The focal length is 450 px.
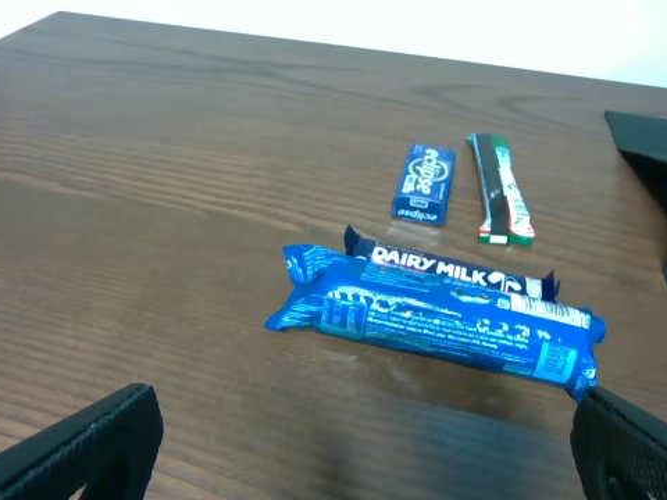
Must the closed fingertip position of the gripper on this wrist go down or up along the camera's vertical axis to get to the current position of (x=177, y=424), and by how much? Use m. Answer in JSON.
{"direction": "down", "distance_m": 0.055}

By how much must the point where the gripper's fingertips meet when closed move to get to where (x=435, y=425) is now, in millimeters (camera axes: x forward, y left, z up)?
(137, -48, -58)

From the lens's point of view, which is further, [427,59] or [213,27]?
[213,27]

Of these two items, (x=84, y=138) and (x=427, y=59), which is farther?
(x=427, y=59)

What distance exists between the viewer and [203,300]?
0.962 feet

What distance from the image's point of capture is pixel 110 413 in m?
0.081

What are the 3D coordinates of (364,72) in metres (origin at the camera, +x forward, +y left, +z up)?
(0.533, -0.038, 0.210)

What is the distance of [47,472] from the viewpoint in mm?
66

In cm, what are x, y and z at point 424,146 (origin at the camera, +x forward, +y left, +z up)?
(37.3, -7.6, 8.7)

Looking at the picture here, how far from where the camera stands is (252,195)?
14.53 inches

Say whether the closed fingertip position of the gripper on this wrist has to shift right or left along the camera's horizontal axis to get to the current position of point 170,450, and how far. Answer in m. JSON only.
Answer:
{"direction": "left", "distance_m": 0.085}

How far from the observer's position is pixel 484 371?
25.3cm

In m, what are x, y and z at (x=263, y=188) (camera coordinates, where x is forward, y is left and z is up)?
(0.377, 0.057, 0.051)

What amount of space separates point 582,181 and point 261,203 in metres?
0.279

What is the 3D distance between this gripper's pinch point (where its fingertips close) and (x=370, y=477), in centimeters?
14.2

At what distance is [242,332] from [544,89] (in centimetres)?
45.0

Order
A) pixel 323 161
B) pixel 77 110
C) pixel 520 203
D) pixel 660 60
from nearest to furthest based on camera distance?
pixel 520 203, pixel 323 161, pixel 77 110, pixel 660 60

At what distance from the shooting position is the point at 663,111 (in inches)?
18.84

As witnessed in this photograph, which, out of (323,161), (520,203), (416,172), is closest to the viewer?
(520,203)

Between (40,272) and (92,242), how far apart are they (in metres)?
0.037

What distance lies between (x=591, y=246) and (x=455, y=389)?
169 mm

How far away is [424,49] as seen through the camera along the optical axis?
0.577 metres

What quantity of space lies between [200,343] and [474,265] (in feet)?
0.573

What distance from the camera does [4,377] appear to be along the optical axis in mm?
255

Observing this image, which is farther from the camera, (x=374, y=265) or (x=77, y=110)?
(x=77, y=110)

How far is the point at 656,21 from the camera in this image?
49.0 centimetres

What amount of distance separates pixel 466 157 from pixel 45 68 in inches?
18.93
